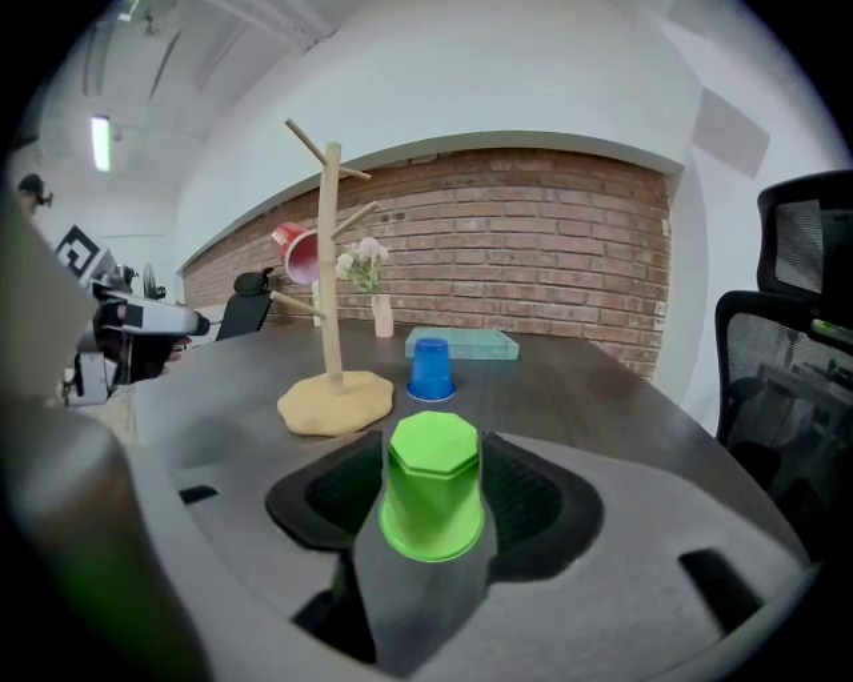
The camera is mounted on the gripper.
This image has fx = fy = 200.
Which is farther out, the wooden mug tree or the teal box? the teal box
